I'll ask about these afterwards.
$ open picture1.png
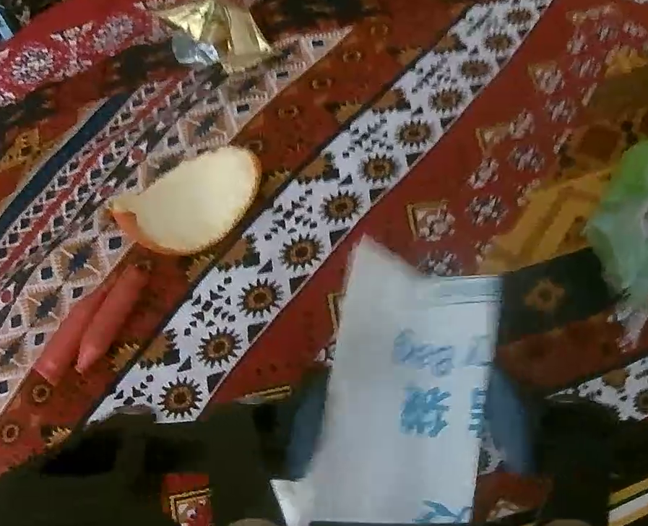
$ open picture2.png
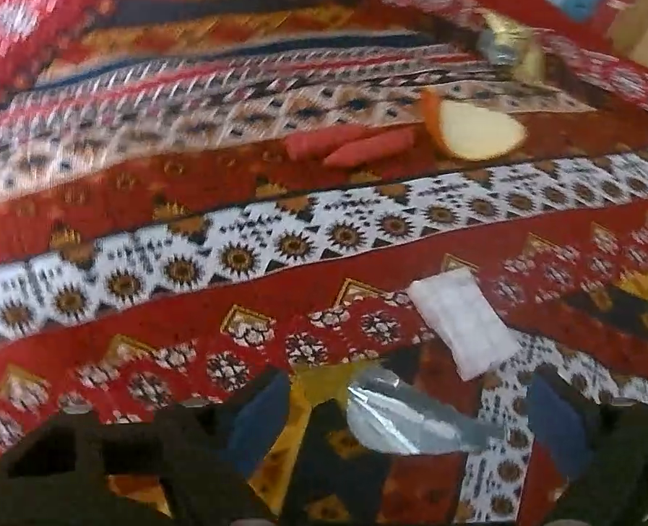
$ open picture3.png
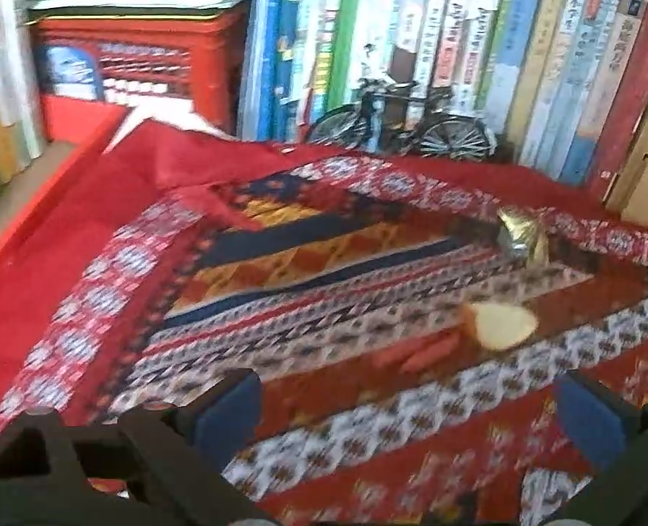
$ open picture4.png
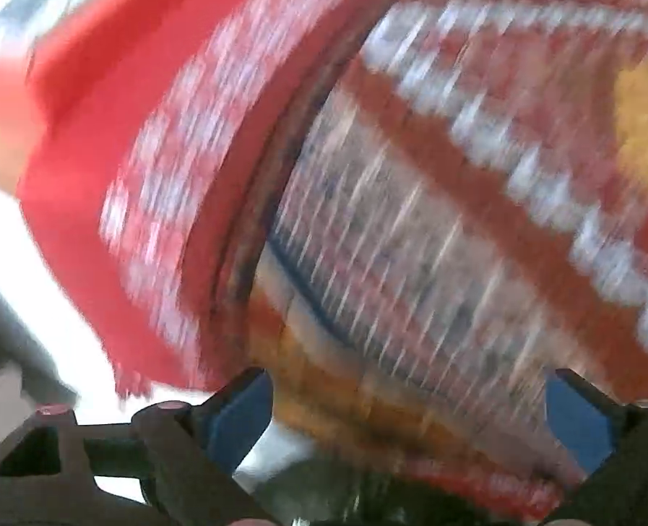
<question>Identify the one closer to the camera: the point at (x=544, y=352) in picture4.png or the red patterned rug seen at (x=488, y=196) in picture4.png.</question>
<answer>For the point at (x=544, y=352) in picture4.png versus the red patterned rug seen at (x=488, y=196) in picture4.png, closer to the camera is the point at (x=544, y=352) in picture4.png.</answer>
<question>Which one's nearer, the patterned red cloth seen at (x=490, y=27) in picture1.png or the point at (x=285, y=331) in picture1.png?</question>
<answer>Between the patterned red cloth seen at (x=490, y=27) in picture1.png and the point at (x=285, y=331) in picture1.png, the one closer to the camera is the point at (x=285, y=331) in picture1.png.</answer>
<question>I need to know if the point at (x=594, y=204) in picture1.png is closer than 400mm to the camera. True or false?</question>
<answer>true</answer>
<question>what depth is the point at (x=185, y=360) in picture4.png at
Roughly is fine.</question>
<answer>The depth at the point at (x=185, y=360) in picture4.png is 291mm.</answer>
